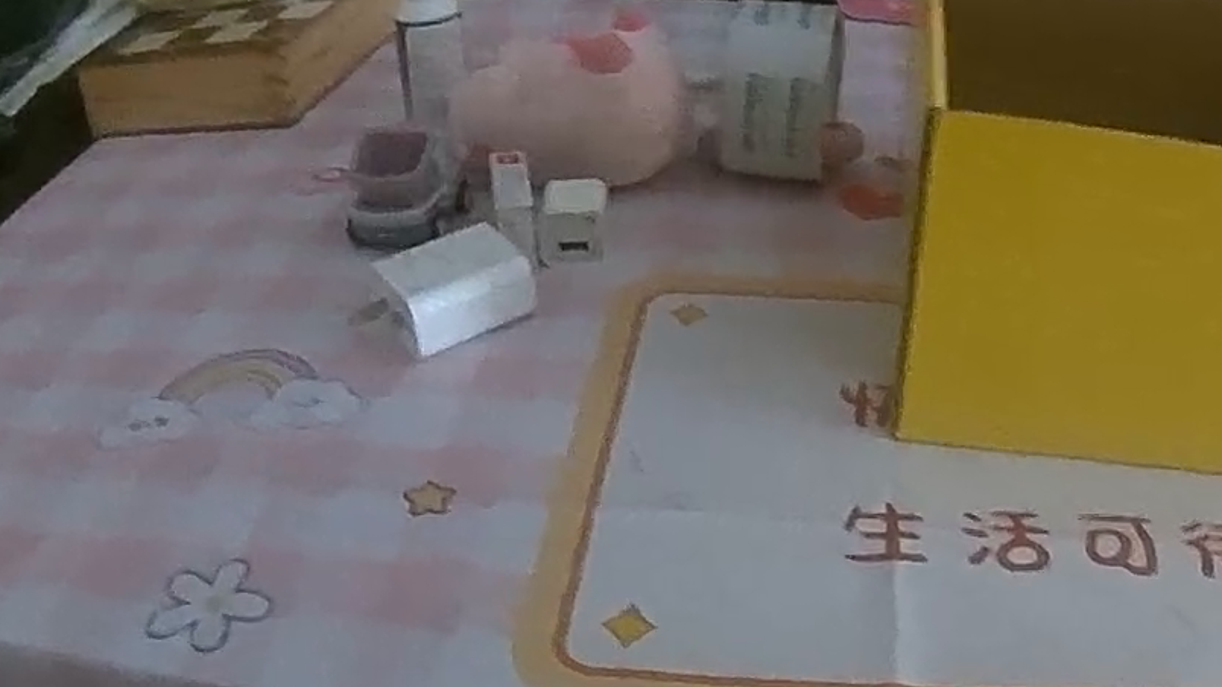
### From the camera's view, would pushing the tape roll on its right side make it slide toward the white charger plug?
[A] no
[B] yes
B

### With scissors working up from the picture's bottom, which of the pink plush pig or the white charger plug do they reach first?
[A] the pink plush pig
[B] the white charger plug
B

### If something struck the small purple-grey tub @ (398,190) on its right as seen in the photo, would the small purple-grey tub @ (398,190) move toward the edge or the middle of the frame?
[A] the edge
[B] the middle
A

